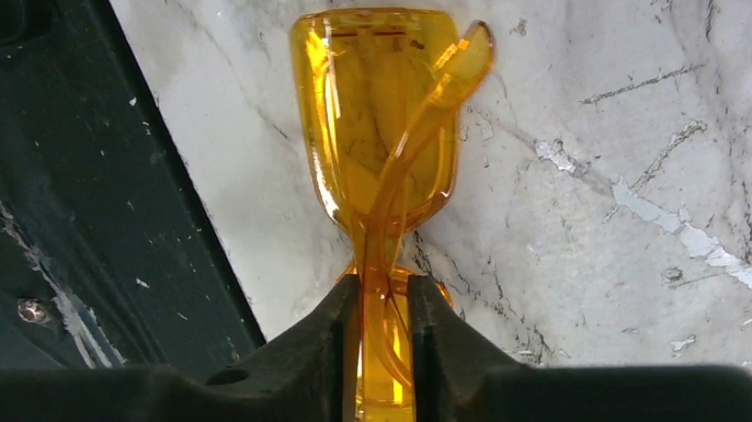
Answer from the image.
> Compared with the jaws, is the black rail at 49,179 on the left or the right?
left
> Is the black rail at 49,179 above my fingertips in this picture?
yep
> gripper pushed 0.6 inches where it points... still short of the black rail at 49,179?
yep
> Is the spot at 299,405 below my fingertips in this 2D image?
yep
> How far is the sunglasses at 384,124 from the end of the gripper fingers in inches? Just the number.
1.9
